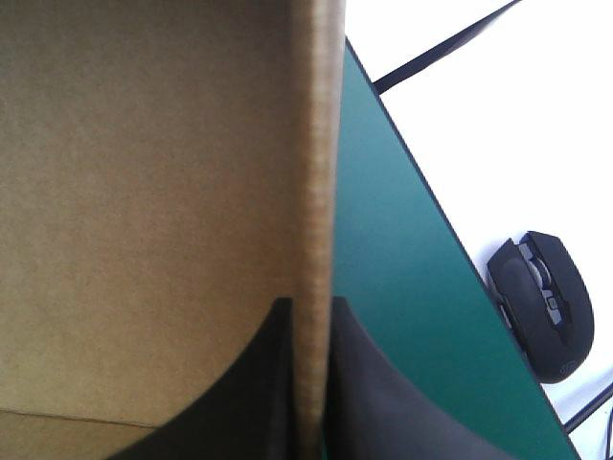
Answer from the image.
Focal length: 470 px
**Question:** Tell me the distance from the camera to the surface at x=425, y=446.
**Answer:** ~6 cm

**Question:** How much further from the camera does the surface at x=469, y=105 appear to be than the surface at x=126, y=280?
**Answer:** ~13 cm

**Question:** Where along the depth axis is the surface at x=514, y=229, counting from the camera?
**Answer:** ~32 cm

